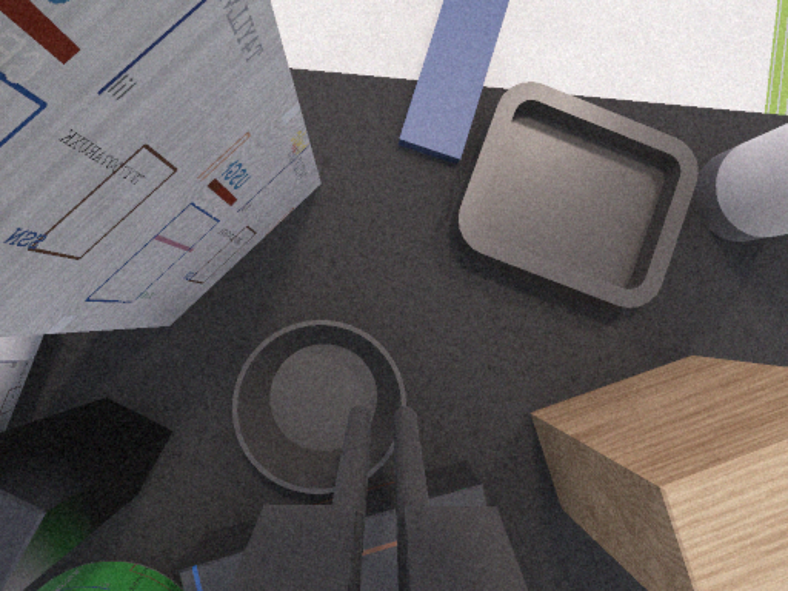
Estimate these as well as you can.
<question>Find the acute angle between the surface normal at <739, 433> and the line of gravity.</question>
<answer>90°</answer>
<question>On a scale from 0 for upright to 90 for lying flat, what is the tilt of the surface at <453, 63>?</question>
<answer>90°</answer>
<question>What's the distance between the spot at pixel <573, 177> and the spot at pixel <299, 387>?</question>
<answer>155 mm</answer>
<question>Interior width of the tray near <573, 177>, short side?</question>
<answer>63 mm</answer>
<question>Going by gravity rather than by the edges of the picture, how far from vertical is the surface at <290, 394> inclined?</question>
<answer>90°</answer>
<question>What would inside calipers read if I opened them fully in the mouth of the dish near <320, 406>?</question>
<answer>65 mm</answer>
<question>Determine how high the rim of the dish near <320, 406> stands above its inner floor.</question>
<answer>23 mm</answer>
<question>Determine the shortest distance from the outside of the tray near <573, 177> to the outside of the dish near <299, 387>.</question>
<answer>56 mm</answer>
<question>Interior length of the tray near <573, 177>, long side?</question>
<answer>78 mm</answer>
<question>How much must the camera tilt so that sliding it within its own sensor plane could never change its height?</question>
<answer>5°</answer>
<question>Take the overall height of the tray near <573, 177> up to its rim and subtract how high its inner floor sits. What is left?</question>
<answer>13 mm</answer>
